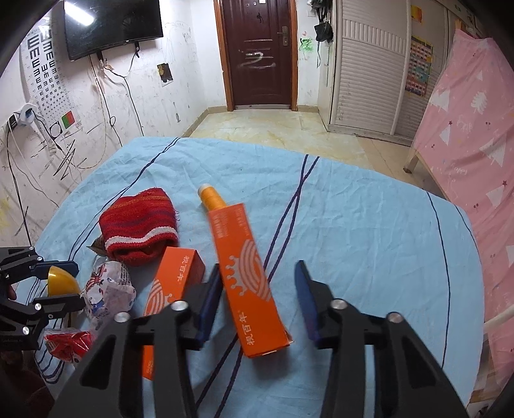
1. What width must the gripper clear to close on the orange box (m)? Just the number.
0.023
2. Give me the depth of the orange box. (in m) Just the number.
0.103
